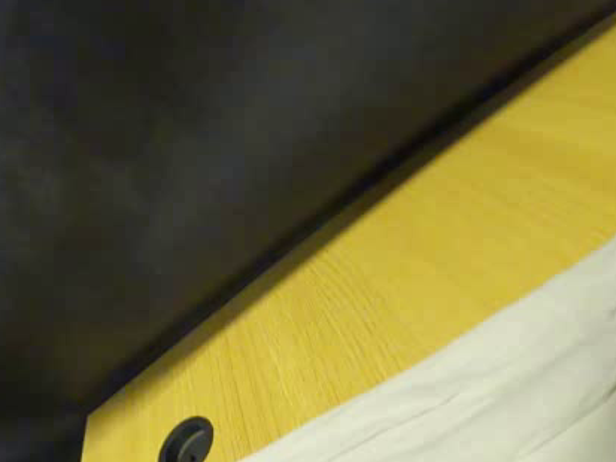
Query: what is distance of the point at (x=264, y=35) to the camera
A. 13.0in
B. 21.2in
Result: A
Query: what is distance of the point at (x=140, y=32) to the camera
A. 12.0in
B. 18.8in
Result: A
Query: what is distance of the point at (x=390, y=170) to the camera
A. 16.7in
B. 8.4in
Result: A
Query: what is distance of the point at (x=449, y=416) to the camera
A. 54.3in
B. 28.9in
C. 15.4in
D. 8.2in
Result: D
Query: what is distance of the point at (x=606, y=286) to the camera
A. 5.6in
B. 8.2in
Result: B
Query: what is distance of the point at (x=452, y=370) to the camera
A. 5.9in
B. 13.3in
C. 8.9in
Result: C
